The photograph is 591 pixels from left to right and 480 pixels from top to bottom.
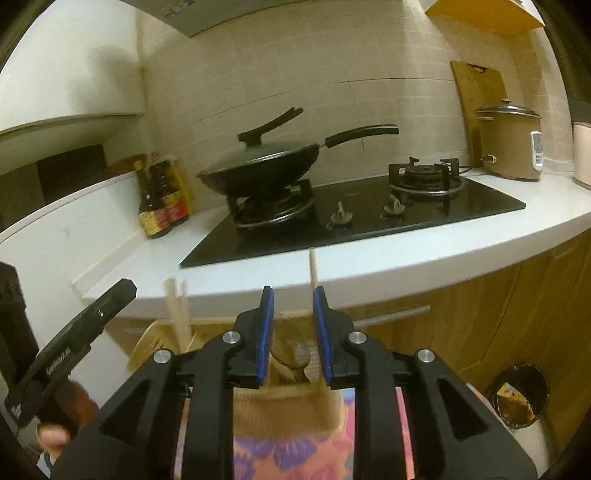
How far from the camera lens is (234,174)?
1.402ft

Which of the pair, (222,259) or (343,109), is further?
(343,109)

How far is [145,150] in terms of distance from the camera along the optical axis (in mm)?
760

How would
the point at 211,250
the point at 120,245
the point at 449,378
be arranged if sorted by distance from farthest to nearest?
1. the point at 120,245
2. the point at 211,250
3. the point at 449,378

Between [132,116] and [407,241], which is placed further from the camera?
[132,116]

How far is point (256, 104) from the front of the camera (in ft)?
2.31

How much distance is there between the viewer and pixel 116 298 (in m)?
0.13

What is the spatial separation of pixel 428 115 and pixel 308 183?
0.58 meters

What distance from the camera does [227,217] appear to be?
63.9cm

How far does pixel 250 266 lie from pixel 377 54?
0.84 m

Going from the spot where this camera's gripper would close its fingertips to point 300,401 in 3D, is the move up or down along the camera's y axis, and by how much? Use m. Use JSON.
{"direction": "down", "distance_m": 0.076}

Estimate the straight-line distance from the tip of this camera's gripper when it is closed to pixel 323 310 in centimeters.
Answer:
3.4

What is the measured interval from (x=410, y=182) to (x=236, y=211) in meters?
0.47

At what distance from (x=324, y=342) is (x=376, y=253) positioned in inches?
9.66

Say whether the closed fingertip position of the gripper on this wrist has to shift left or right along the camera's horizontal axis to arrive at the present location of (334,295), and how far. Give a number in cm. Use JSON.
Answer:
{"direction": "right", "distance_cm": 5.0}

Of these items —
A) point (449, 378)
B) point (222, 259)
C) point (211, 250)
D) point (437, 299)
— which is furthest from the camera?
point (211, 250)

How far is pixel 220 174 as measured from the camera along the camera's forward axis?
43.2 centimetres

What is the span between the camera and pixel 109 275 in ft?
1.53

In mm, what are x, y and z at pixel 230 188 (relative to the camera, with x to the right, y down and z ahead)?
(-142, -115, 479)

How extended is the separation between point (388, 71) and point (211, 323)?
906mm

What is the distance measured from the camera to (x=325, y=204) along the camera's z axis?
1.740 ft

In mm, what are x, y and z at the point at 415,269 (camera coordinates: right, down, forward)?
(152, 37, 256)

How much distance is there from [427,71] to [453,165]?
0.45 m

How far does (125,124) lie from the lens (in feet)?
2.27

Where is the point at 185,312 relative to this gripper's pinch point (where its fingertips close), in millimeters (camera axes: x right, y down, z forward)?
(-104, 31, 59)

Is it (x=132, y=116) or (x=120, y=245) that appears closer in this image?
(x=120, y=245)

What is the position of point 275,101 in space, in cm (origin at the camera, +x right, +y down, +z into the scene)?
(-6.7, -49.3, 69.5)
